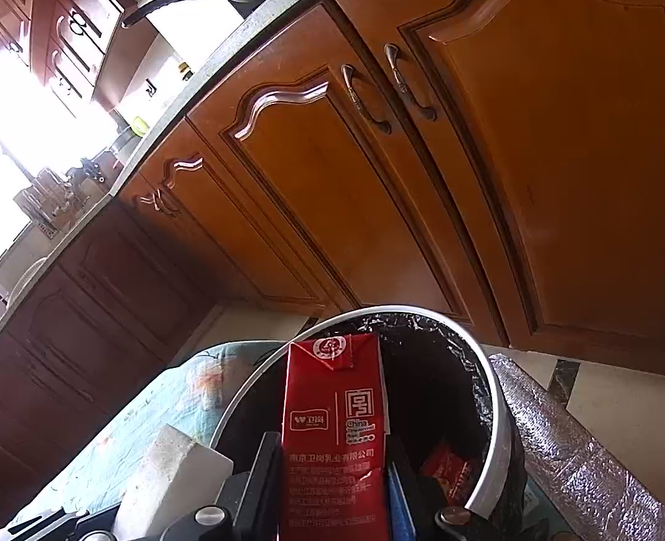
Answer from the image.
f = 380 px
Query: Could you check if the bin at (497, 435) is closer to the camera than 30 cm?
A) No
B) Yes
Result: B
Query: How far back from the lens is the red milk carton at (334, 479)?
A) 4 cm
B) 6 cm
C) 15 cm
D) 10 cm
Result: D
Query: What is the depth value of point (282, 248)?
A) 62 cm
B) 94 cm
Result: B
Query: Who is nearer to the camera, point (274, 167) or point (166, 253)?
A) point (274, 167)
B) point (166, 253)
Result: A
Query: Guess how far point (455, 40) is from the lens.
A) 35 cm
B) 51 cm
Result: A
Query: I'd like the distance from the camera to point (61, 408).
A) 118 cm
B) 173 cm
Result: A
Query: In the actual world, the red milk carton at (334, 479) is how far from the bin at (497, 435)?
A) 9 cm
B) 4 cm
C) 1 cm
D) 2 cm
Result: A
